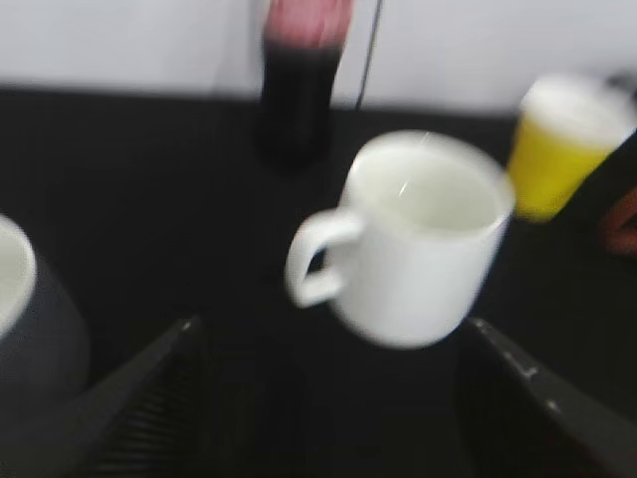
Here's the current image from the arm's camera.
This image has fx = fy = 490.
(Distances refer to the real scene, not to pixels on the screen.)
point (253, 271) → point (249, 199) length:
2.6 in
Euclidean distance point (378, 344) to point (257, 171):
6.4 in
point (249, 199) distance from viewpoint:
13.6 in
